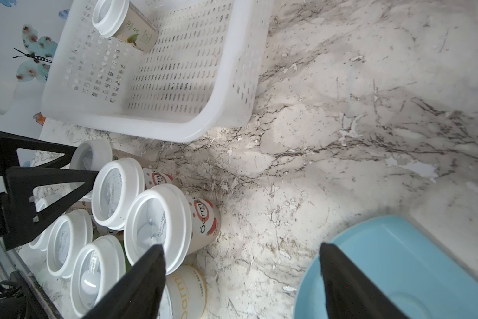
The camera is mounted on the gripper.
Horizontal move in the image needed to bring the blue plate at 414,272 to the white perforated basket at 179,90: left.
To align with the gripper, the yogurt jar at 118,20 must be shifted in the image frame to the right.
The vertical direction in the picture that takes the yogurt jar at 118,20 to the blue plate at 414,272 is down.
the depth move for the blue plate at 414,272 to reach the white perforated basket at 179,90, relative to the camera, is farther
With the blue plate at 414,272 as reference, camera depth of the yogurt jar at 118,20: farther.
